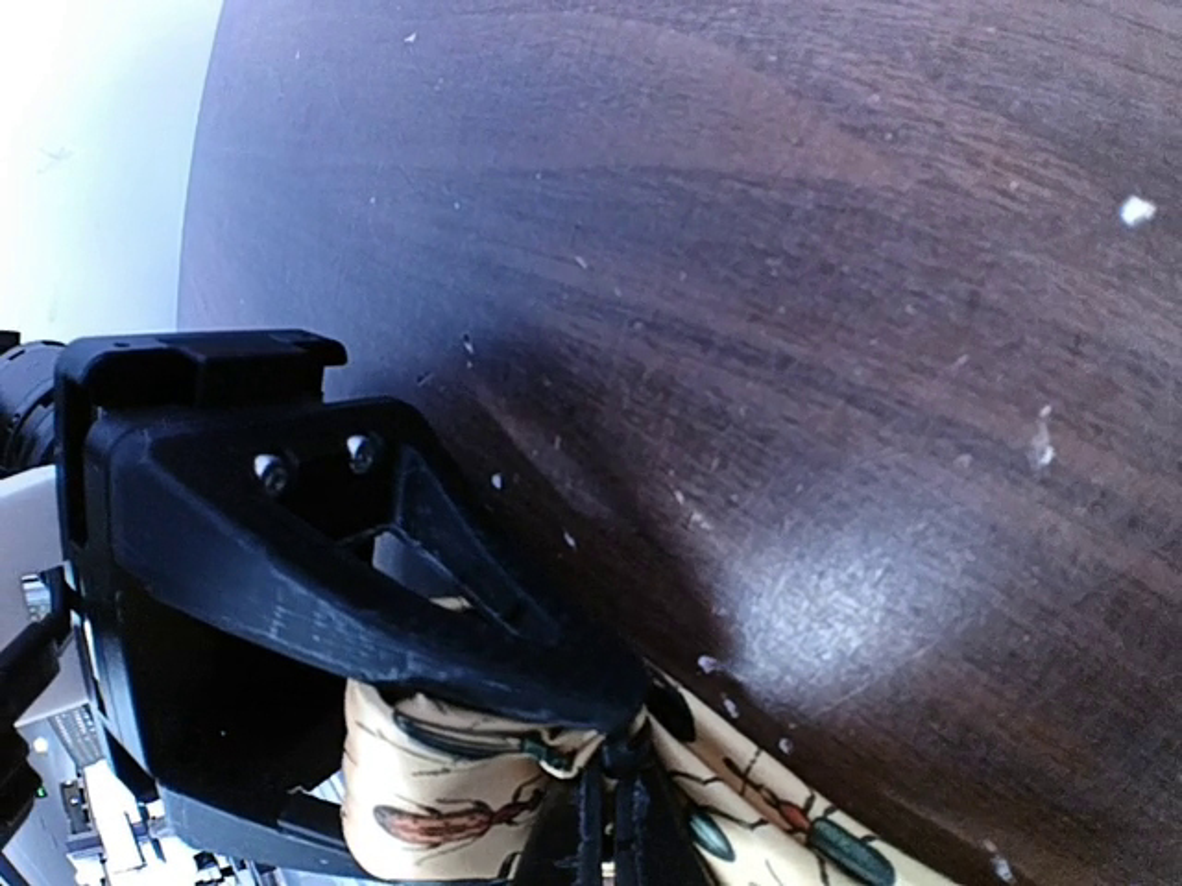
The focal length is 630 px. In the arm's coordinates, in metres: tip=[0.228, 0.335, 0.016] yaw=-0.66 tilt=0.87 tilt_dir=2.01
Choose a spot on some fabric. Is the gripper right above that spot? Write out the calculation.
Fabric: at (449, 783)
Going straight down, the gripper lands at: (610, 774)
Gap right in the image ≈ -0.005 m
Gap up in the image ≈ 0.008 m
Image right, in the arm's axes = (cos(yaw), sin(yaw)) = (cos(-0.66), sin(-0.66)) = (0.790, -0.613)
Image up, in the arm's axes = (-sin(yaw), cos(yaw)) = (0.613, 0.790)
Move = gap right × image right + gap up × image up = -0.005 × (0.790, -0.613) + 0.008 × (0.613, 0.790) = (0.001, 0.009) m
Target = tip + move = (0.228, 0.335) + (0.001, 0.009) = (0.229, 0.344) m
Length of the move = √(0.001² + 0.009²) = 0.009 m
Lined up (within 0.02 m)? 0.009 < 0.02, so yes
